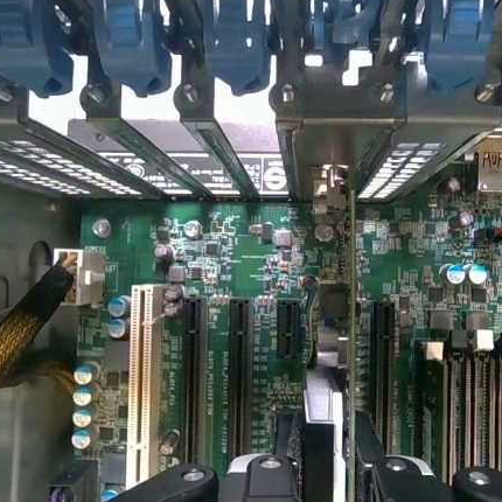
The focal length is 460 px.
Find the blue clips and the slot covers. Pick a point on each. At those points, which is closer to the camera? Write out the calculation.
Blue clips: pixel (235, 37), depth: about 8.2 cm
Slot covers: pixel (299, 166), depth: about 13.6 cm
Compare the depths: 8.2 < 13.6
Closer: blue clips
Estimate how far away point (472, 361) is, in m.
0.20
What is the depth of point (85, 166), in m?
0.14
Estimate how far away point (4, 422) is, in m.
0.17
